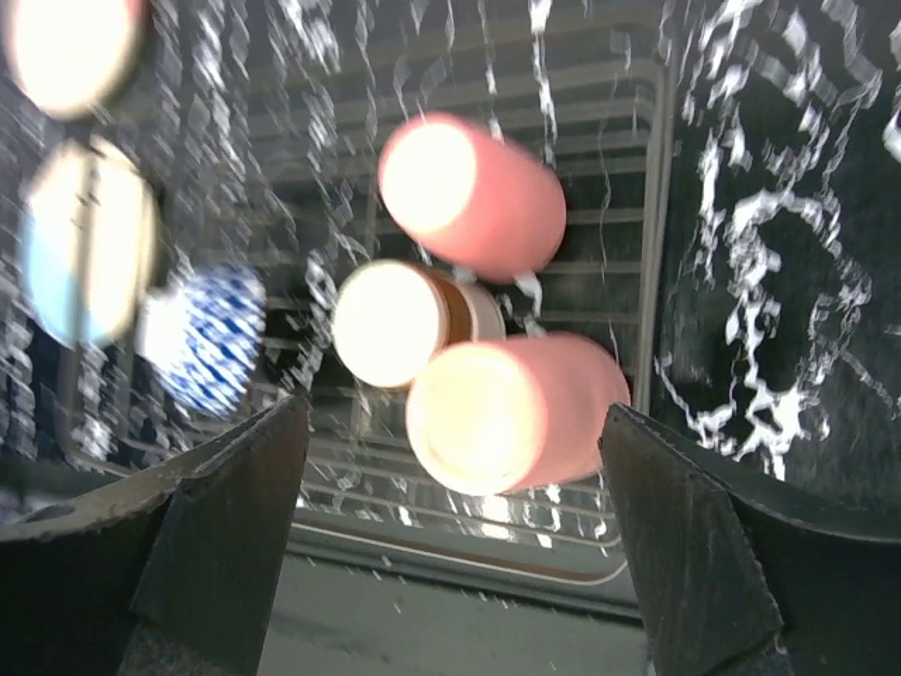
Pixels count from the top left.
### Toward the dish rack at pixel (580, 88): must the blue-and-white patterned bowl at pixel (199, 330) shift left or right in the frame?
right

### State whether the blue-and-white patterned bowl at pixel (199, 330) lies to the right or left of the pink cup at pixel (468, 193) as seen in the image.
left

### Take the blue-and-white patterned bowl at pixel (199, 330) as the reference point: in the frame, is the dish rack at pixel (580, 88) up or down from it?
up

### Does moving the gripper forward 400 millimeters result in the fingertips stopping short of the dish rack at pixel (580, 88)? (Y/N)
N

